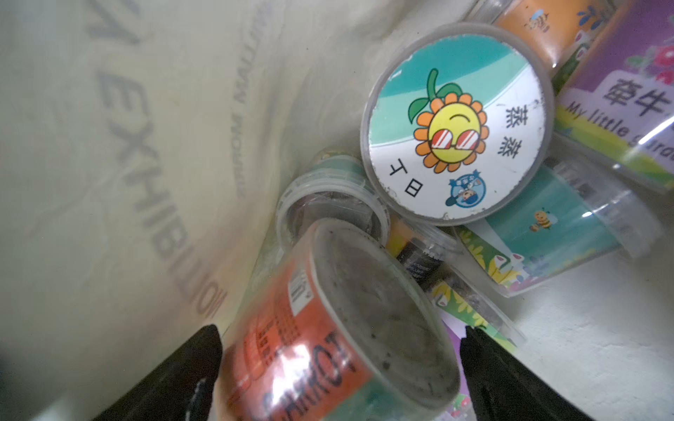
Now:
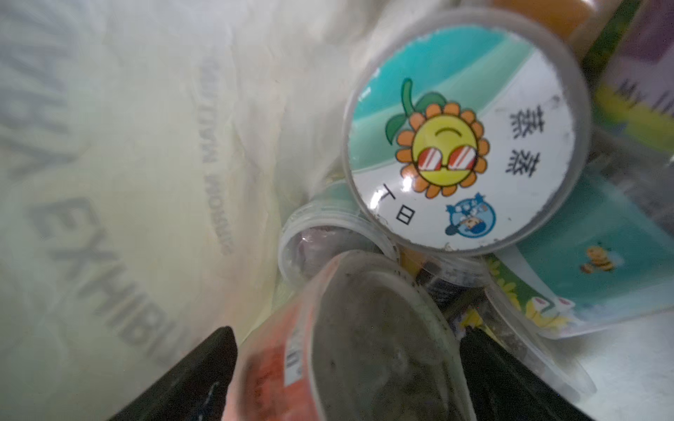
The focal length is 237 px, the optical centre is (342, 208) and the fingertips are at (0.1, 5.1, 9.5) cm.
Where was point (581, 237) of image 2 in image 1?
[533, 205]
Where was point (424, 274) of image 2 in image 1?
[408, 250]
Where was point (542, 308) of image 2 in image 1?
[501, 265]
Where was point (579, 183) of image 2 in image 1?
[541, 165]
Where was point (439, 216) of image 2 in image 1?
[443, 189]
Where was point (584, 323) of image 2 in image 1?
[528, 276]
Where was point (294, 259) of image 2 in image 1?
[290, 224]
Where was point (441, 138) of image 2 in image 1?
[454, 122]
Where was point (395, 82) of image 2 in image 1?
[424, 69]
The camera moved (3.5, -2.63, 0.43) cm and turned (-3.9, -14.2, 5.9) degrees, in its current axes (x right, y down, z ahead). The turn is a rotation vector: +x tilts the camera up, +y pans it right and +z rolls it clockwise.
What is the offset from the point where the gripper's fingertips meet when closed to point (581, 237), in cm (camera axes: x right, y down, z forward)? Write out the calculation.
Match in image 1: (533, 205)
Lens distortion: small
Without the rotation = (533, 205) rotated by (3.9, 14.2, -5.9) degrees = (656, 156)
Parallax in y = 156 - 237 = -81 px
Pixels from centre = 156 - 208 = -52 px
Depth = (focal length · move down - pixels from centre · move ahead) / parallax = (237 · (-2.63) - (-52) · 0.43) / (-81) = (-623.31 - (-22.36)) / (-81) = -600.95 / (-81) = 7.4 cm
Right of the camera = (x - centre x) · depth / focal length = (581 - 342) · 7.4 / 237 = 7.5 cm
Down from the camera = (y - centre y) · depth / focal length = (237 - 208) · 7.4 / 237 = 0.9 cm
Offset = (right, down, depth) - fingertips = (7.5, 0.9, 7.4) - (0.1, 5.1, 9.5) = (7.4, -4.2, -2.1) cm
Between the fingers? no
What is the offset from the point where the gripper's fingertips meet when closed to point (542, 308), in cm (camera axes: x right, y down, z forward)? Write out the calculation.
Match in image 1: (501, 265)
Lens distortion: small
Without the rotation = (501, 265) rotated by (3.9, 14.2, -5.9) degrees = (608, 236)
Parallax in y = 236 - 308 = -72 px
Pixels from centre = 236 - 208 = 28 px
Depth = (focal length · move down - pixels from centre · move ahead) / parallax = (237 · (-2.63) - 28 · 0.43) / (-72) = (-623.31 - 12.04) / (-72) = -635.35 / (-72) = 8.8 cm
Right of the camera ≈ 7.4 cm
Down from the camera ≈ 3.5 cm
Offset = (right, down, depth) - fingertips = (7.4, 3.5, 8.8) - (0.1, 5.1, 9.5) = (7.3, -1.6, -0.7) cm
Between the fingers? no
